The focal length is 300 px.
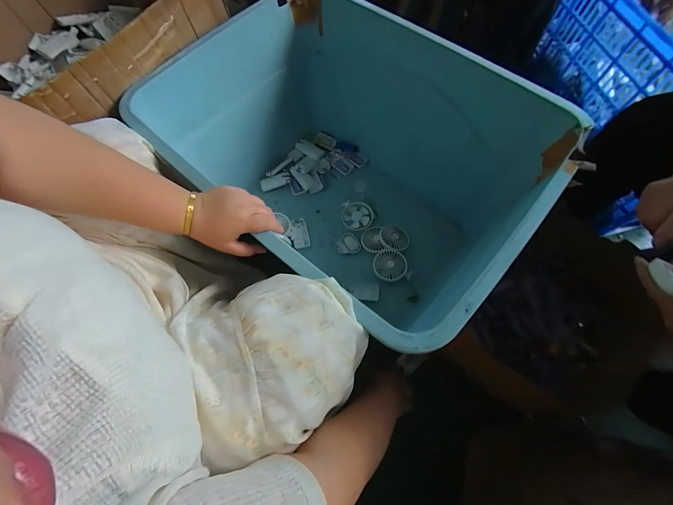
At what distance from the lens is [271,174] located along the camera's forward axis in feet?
2.954

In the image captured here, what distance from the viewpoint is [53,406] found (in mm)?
184

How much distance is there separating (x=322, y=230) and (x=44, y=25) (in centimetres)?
80.3

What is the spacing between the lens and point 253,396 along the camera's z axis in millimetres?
306

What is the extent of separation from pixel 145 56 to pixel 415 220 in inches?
27.76

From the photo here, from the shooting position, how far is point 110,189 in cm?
35.5

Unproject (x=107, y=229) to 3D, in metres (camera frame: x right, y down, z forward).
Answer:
(-0.320, -0.031, 0.415)

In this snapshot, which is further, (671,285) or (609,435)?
(609,435)

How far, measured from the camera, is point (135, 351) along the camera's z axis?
23.5 cm

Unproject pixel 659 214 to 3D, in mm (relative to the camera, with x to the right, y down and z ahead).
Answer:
(380, -44, 349)

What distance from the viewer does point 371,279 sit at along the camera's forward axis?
0.782 meters

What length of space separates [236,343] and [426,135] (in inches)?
27.49

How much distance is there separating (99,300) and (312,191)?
0.709 metres

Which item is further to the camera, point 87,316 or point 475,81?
point 475,81

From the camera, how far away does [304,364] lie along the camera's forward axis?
320 millimetres

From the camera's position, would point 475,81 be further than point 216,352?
Yes

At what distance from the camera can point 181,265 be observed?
1.660 feet

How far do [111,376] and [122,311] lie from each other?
0.213 feet

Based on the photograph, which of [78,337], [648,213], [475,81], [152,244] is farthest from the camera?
[475,81]

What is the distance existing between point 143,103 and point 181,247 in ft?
0.943

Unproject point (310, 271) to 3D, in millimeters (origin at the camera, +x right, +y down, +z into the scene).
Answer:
(-35, 26, 411)

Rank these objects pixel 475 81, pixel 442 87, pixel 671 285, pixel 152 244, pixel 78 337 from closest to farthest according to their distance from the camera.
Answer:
pixel 78 337, pixel 671 285, pixel 152 244, pixel 475 81, pixel 442 87

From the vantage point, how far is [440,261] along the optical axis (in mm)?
811
